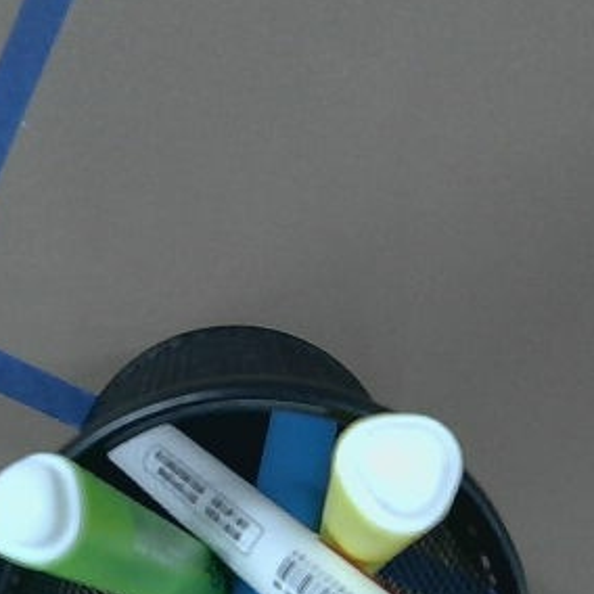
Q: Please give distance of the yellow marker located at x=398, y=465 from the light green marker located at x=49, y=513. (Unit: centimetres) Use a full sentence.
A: Between the yellow marker located at x=398, y=465 and the light green marker located at x=49, y=513, the distance is 4.7 centimetres.
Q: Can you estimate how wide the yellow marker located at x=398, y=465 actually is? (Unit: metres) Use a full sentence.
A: A gripper closing on the yellow marker located at x=398, y=465 needs an opening of about 0.017 metres.
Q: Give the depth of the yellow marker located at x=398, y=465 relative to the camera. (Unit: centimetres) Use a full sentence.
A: The yellow marker located at x=398, y=465 is at a depth of 13.2 centimetres.
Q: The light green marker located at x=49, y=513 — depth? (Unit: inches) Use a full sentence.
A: Looking through the camera, the light green marker located at x=49, y=513 is about 4.9 inches away.
